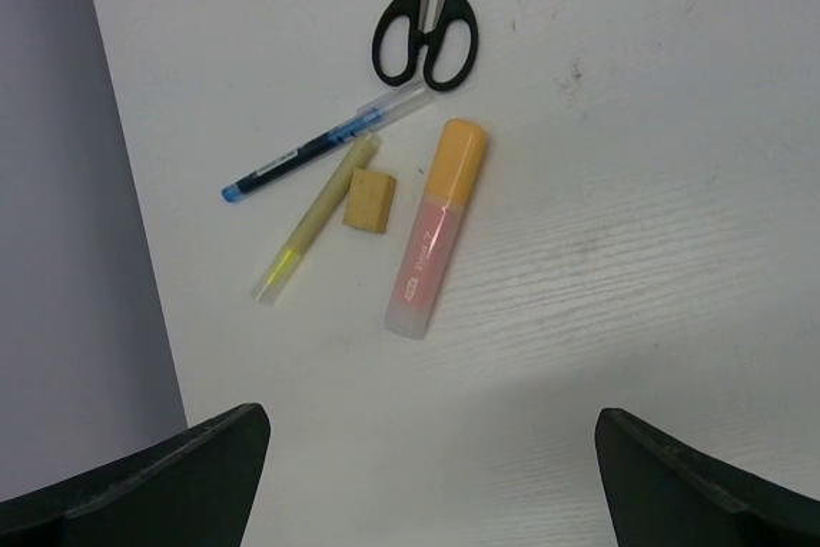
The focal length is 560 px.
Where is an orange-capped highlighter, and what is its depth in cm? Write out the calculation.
Location: (437, 229)
Opposite edges: (401, 334), (470, 121)
Span in pixels = sqrt((470 - 401)^2 + (334 - 121)^2) = 224 px
Real span: about 11.8 cm
Distance = focal length * real span / span in pixels = 560 * 11.8 / 224 = 29.5 cm
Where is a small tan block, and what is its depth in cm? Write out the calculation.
Location: (372, 201)
Opposite edges: (363, 229), (376, 172)
Span in pixels = sqrt((376 - 363)^2 + (229 - 172)^2) = 58 px
Real span: about 3.2 cm
Distance = focal length * real span / span in pixels = 560 * 3.2 / 58 = 30.9 cm
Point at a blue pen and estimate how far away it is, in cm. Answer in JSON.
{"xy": [322, 141], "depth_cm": 32.1}
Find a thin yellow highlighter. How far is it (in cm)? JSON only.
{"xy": [315, 218], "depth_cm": 32.3}
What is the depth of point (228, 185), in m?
0.350
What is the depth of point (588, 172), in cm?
28.7
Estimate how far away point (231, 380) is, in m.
0.356
